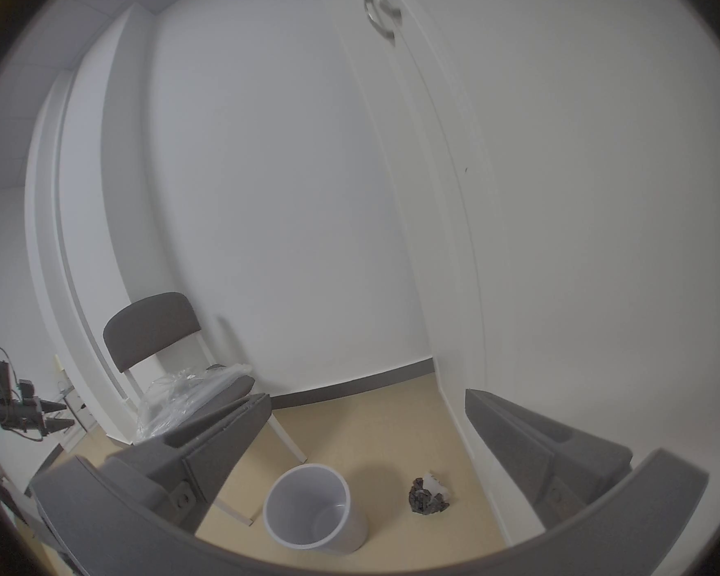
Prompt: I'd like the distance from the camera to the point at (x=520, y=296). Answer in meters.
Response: 0.164 meters

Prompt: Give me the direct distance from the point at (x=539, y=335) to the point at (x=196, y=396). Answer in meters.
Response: 0.776 meters

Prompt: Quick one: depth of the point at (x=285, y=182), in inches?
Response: 29.2 inches

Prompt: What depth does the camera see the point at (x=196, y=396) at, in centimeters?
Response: 48.5 centimeters

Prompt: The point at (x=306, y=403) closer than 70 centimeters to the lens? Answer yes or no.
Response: No

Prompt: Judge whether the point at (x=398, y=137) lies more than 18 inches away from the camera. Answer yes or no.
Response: No

